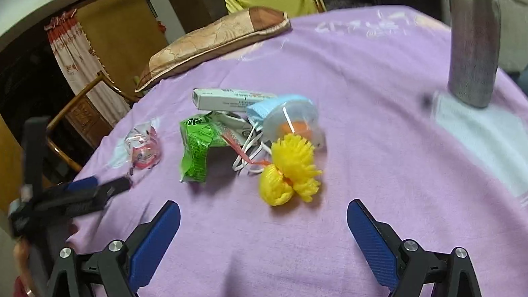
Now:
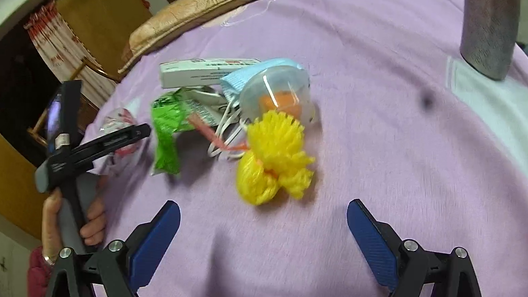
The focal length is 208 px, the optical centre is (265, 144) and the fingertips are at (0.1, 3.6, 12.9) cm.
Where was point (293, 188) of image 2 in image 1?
[305, 192]
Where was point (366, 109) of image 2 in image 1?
[363, 136]
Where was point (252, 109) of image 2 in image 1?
[272, 133]
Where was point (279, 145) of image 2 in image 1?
[296, 157]
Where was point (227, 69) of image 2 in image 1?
[252, 100]
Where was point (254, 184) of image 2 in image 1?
[275, 188]
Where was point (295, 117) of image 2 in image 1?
[308, 140]
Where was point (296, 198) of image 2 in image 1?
[306, 202]
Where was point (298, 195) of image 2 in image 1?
[308, 199]
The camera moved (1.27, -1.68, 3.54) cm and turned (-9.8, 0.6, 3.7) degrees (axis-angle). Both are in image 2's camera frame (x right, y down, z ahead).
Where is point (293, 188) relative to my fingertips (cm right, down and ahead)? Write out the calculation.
Match in image 1: (305, 192)
Lens distortion: small
Without the rotation = (305, 192) rotated by (9.8, -0.6, -3.7) degrees = (304, 153)
Parallax in y = 153 - 188 = -35 px
Pixels from centre = 153 - 144 = 9 px
Depth = (focal length · move down - pixels from centre · move ahead) / parallax = (208 · (-1.68) - 9 · 3.54) / (-35) = (-349.44 - 31.86) / (-35) = -381.3 / (-35) = 10.9 cm
Right of the camera = (x - centre x) · depth / focal length = (293 - 265) · 10.9 / 208 = 1.5 cm
Down from the camera = (y - centre y) · depth / focal length = (188 - 144) · 10.9 / 208 = 2.3 cm
Offset = (right, down, depth) - fingertips = (1.5, 2.3, 10.9) - (0.1, 3.6, 12.9) = (1.4, -1.3, -2.0) cm
Is that point where the fingertips would close? maybe
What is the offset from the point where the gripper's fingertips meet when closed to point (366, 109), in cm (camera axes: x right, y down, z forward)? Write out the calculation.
Match in image 1: (363, 136)
Lens distortion: too large to triangulate
Estimated depth ≈ 14.4 cm
Right of the camera ≈ 7.7 cm
Down from the camera ≈ -2.7 cm
Offset = (right, down, depth) - fingertips = (7.7, -2.7, 14.4) - (0.1, 3.6, 12.9) = (7.6, -6.3, 1.5) cm
Is that point where the fingertips would close? no
